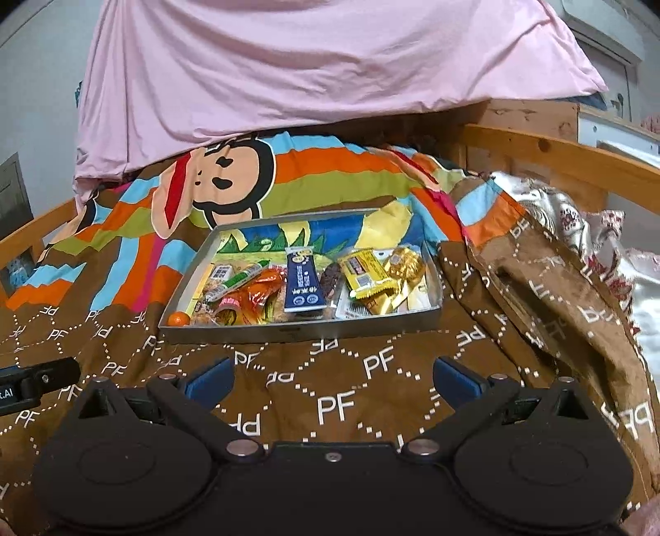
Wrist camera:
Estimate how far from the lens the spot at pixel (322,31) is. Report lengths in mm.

I'd say 560 mm.

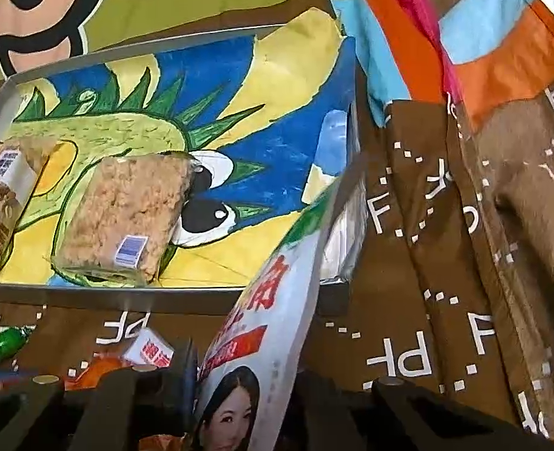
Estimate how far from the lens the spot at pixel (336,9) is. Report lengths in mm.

I'd say 421 mm.

